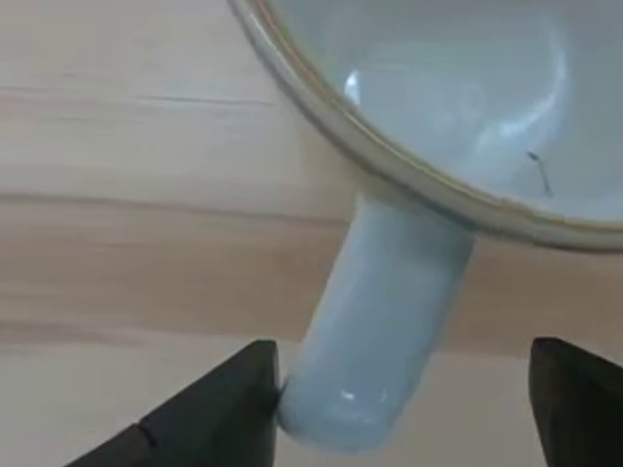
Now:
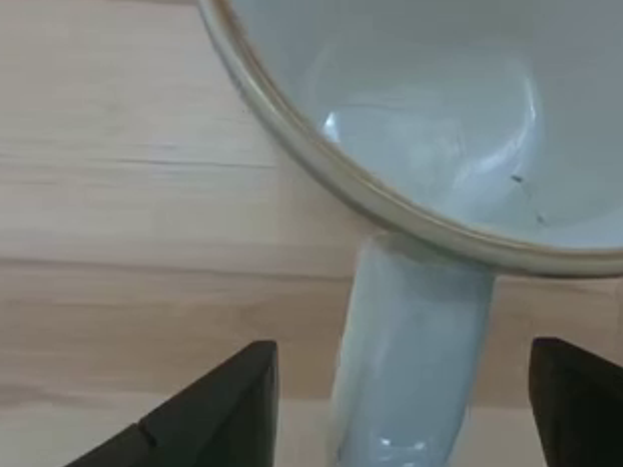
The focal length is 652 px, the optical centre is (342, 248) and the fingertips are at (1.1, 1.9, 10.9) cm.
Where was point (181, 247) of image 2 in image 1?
[213, 187]
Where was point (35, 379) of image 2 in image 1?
[69, 318]
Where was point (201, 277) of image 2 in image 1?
[234, 219]
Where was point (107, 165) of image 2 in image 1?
[135, 102]
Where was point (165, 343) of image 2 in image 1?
[197, 284]
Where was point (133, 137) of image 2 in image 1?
[160, 74]
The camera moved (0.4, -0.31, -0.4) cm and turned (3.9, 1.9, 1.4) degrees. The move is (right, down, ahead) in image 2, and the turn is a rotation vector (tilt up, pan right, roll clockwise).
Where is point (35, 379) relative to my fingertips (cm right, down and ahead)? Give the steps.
Same point in image 1: (69, 318)
Lens distortion: small
Corrected for the turn = (69, 318) rotated by (-3.9, -1.9, -1.4) degrees = (43, 372)
Parallax in x = 43 − 35 = 8 px, too small to triangulate
Depth by eye ≈ 18.4 cm
Right of the camera = (x − centre x) × depth / focal length = (35 − 342) × 18.4 / 652 = -8.7 cm
Down from the camera = (y − centre y) × depth / focal length = (379 − 248) × 18.4 / 652 = 3.7 cm
Offset = (right, down, depth) − fingertips = (-8.7, 3.7, 18.4) − (1.1, 1.9, 10.9) = (-9.8, 1.8, 7.5) cm
Between the fingers? no
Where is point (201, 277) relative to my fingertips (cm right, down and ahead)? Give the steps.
Same point in image 1: (234, 219)
Lens distortion: small
Corrected for the turn = (234, 219) rotated by (-3.9, -1.9, -1.4) degrees = (212, 266)
Parallax in x = 212 − 201 = 11 px
Pixels from centre = 212 − 342 = -130 px
Depth = (focal length × move right − pixels from centre × move ahead) / parallax = (652 × 0.4 − (-130) × (-0.4)) / 11 = (260.8 − 52) / 11 = 208.8 / 11 = 19.0 cm
Right of the camera = (x − centre x) × depth / focal length = (201 − 342) × 19.0 / 652 = -4.1 cm
Down from the camera = (y − centre y) × depth / focal length = (277 − 248) × 19.0 / 652 = 0.8 cm
Offset = (right, down, depth) − fingertips = (-4.1, 0.8, 19.0) − (1.1, 1.9, 10.9) = (-5.2, -1.1, 8.1) cm
Between the fingers? no
